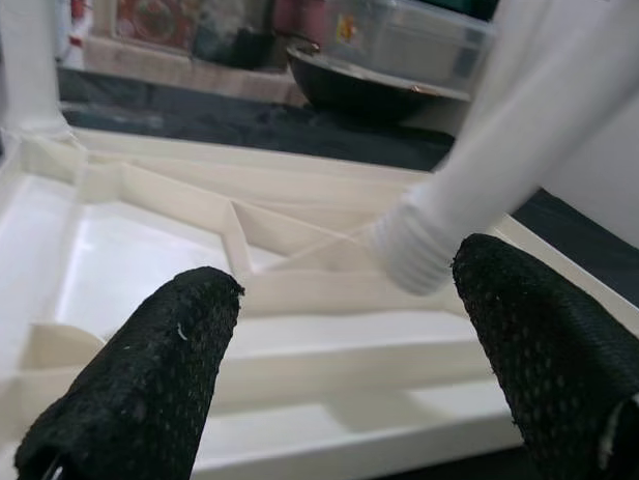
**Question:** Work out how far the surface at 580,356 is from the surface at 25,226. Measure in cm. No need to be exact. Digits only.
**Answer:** 31

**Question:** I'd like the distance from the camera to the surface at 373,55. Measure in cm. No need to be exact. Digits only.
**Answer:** 81

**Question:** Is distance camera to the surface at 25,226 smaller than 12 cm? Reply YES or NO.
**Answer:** NO

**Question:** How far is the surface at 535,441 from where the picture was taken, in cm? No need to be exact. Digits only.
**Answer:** 7

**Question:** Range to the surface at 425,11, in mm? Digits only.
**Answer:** 782

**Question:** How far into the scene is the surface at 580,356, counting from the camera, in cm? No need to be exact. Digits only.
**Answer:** 6

